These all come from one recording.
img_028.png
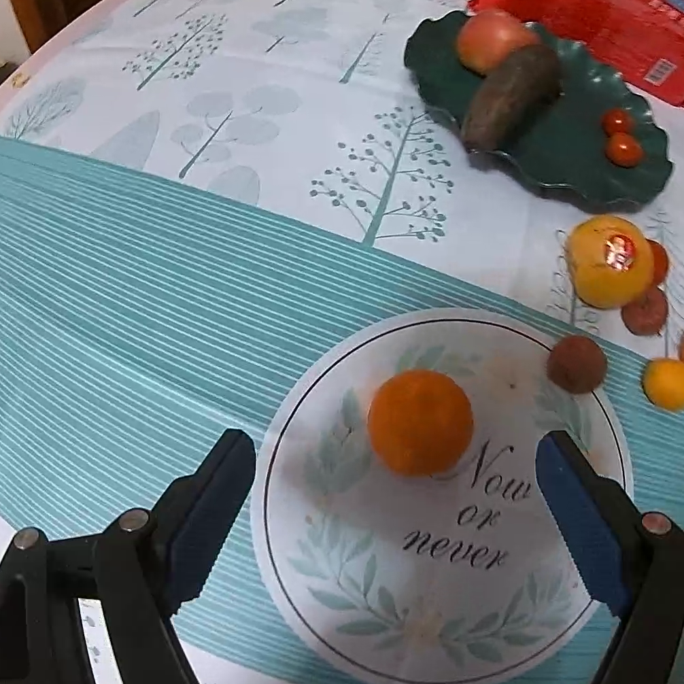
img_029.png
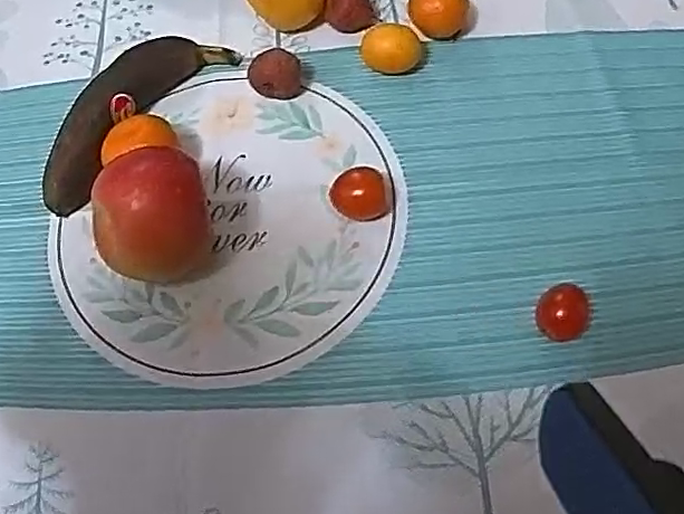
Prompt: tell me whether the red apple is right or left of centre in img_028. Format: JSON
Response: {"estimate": "right"}

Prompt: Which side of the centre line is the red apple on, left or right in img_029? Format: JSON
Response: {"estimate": "left"}

